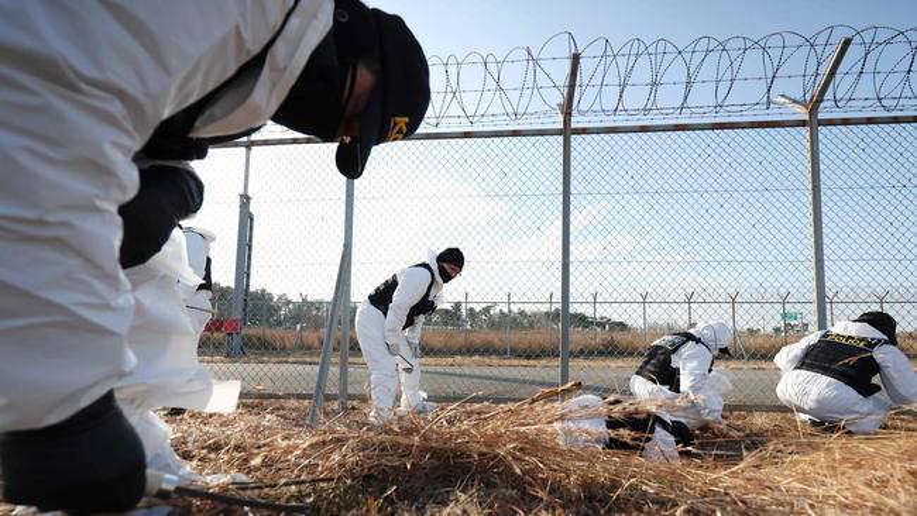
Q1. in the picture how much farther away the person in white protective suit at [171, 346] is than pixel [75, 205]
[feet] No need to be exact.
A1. 4 feet

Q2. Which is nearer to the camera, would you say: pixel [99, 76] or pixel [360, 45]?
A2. Pixel [99, 76]

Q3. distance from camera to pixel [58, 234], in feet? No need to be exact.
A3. 6 feet

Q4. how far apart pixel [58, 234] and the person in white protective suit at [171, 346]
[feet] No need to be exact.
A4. 4 feet

